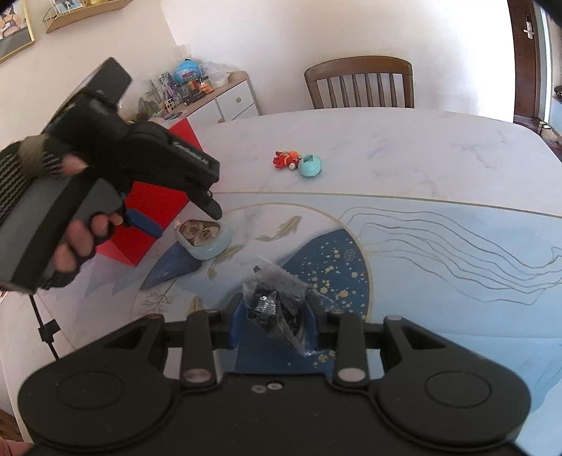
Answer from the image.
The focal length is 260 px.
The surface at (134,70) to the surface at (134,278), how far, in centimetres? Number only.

115.0

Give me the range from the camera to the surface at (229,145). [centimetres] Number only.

50.4

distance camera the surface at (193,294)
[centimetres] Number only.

24.8

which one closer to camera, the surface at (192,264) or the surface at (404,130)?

surface at (192,264)

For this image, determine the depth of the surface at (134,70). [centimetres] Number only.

90.2

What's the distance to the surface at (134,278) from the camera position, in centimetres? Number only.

29.4

